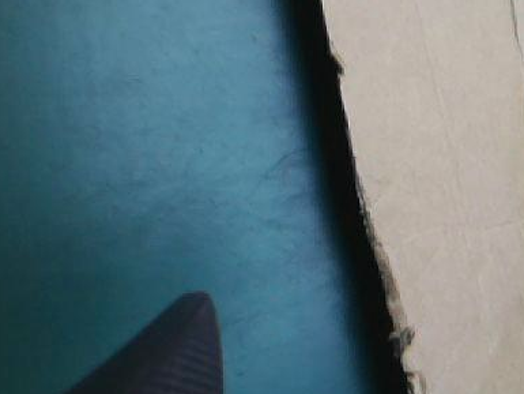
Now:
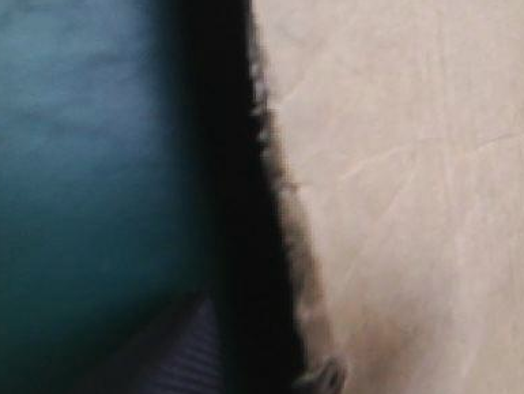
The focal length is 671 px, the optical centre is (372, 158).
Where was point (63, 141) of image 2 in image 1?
[280, 233]
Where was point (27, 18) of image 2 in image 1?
[266, 182]
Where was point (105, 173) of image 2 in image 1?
[297, 247]
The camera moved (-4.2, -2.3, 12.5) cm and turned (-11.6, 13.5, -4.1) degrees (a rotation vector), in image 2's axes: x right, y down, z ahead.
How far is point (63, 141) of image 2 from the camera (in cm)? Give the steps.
Same point in image 1: (280, 233)
Lens distortion: small
Corrected for the turn = (280, 233) rotated by (11.6, -13.5, 4.1) degrees = (110, 83)
Parallax in y = 83 - 141 = -58 px
Pixels from centre = 83 - 158 = -75 px
Depth = (focal length × move down - pixels from centre × move ahead) / parallax = (671 × (-2.3) - (-75) × 12.5) / (-58) = (-1543.3 - (-937.5)) / (-58) = -605.8 / (-58) = 10.4 cm
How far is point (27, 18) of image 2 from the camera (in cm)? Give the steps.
Same point in image 1: (266, 182)
Lens distortion: small
Corrected for the turn = (266, 182) rotated by (11.6, -13.5, 4.1) degrees = (94, 27)
Parallax in x = 94 - 27 = 67 px
Pixels from centre = 94 - 372 = -278 px
Depth = (focal length × move right - pixels from centre × move ahead) / parallax = (671 × (-4.2) - (-278) × 12.5) / 67 = (-2818.2 - (-3475)) / 67 = 656.8 / 67 = 9.8 cm
